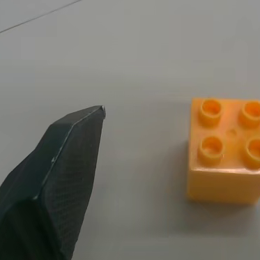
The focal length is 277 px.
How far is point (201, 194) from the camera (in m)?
0.11
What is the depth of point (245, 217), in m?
0.11
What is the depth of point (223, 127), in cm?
10.3
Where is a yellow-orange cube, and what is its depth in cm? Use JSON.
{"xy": [231, 150], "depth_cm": 9.8}
